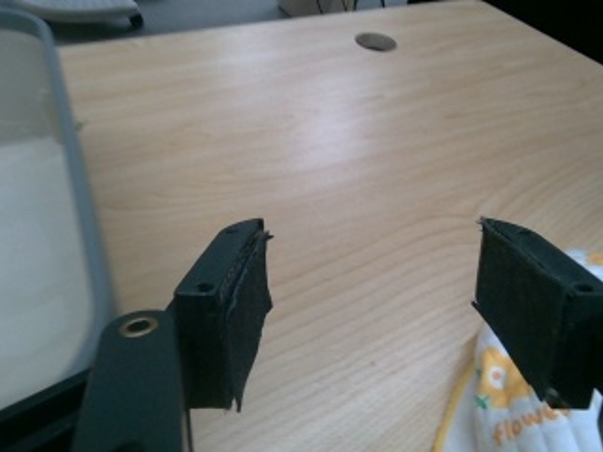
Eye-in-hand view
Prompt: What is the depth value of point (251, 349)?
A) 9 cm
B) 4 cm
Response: A

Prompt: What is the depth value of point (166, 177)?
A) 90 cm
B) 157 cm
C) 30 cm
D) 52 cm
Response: C

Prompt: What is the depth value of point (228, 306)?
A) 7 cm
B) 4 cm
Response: A

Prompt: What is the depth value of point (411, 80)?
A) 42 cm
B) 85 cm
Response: A

